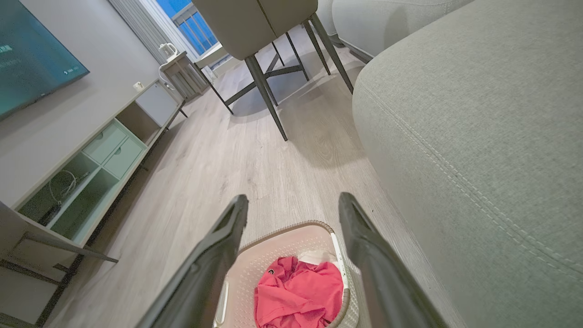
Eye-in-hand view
From this vantage point, how far off is the point at [103, 137]? (in m) Roughly is fine.
1.6 meters or so.
From this vantage point, how far off is the point at [524, 292]? (in m) Roughly is fine.
0.2 meters or so.
From this vantage point, how far off is the point at [248, 98]? (in m) Roughly is fine.
1.9 meters or so.
From this vantage point, how far off is the point at [141, 215]? (in m) Roughly is fine.
1.4 meters or so.
